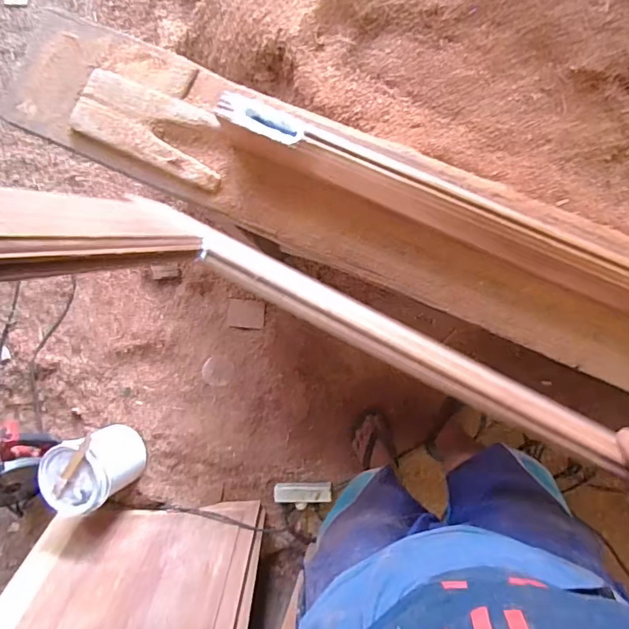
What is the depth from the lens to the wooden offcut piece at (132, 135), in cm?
73.6
